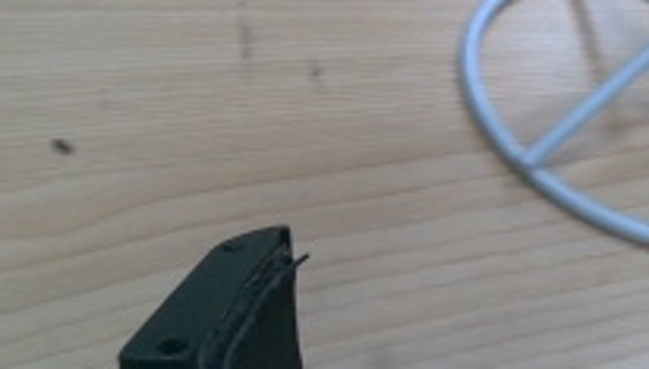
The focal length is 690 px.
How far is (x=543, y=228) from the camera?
0.189 m

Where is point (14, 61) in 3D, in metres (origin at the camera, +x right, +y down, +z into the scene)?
(-0.093, -0.037, 0.230)

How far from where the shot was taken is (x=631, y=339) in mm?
167

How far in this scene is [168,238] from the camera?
0.188 metres

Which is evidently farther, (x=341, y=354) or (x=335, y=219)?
(x=335, y=219)

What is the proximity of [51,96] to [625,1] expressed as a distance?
206 millimetres

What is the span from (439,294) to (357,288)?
0.021 meters

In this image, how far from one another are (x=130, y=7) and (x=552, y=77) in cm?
14.5

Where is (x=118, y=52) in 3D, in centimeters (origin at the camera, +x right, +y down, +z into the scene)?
(-6.4, -4.2, 23.3)

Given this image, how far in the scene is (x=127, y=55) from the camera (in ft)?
0.762

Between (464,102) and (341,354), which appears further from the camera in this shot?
(464,102)

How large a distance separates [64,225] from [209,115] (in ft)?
0.172

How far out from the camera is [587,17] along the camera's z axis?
0.251 m

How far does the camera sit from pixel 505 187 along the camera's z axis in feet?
0.652

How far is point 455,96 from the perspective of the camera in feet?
0.730

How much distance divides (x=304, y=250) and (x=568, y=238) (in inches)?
2.94

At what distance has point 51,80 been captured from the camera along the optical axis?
225 mm

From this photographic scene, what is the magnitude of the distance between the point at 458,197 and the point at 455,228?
11 mm

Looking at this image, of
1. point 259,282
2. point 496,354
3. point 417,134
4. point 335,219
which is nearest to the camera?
point 259,282

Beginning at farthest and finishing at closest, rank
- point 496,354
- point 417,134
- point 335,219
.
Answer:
point 417,134 > point 335,219 > point 496,354

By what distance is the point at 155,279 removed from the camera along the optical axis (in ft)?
0.591

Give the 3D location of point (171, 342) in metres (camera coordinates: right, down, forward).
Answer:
(-0.015, 0.016, 0.073)

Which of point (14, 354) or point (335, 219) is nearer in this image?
point (14, 354)
